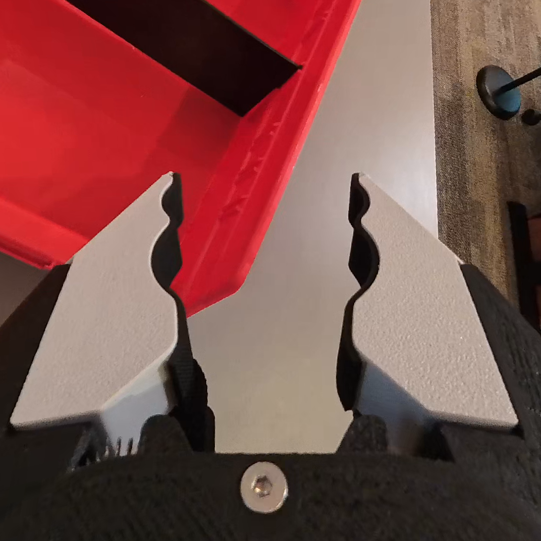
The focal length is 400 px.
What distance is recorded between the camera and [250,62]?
0.218 meters

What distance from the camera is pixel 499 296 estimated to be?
86 mm

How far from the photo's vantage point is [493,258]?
4.803 ft

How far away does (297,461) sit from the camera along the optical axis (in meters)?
0.057

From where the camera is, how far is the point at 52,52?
0.224 meters

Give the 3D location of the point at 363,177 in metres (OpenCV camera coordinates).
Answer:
(0.030, -0.032, 0.125)

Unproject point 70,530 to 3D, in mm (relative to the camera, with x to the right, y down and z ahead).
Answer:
(-23, 29, 52)

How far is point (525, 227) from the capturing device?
1.524 meters

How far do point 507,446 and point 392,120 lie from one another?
336mm

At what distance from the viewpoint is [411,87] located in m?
0.362

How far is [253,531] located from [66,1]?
29.8 cm

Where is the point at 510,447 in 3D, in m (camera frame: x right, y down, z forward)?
(0.035, 0.024, 0.063)

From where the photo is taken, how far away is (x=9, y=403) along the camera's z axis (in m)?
0.068

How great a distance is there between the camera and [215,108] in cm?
26.6
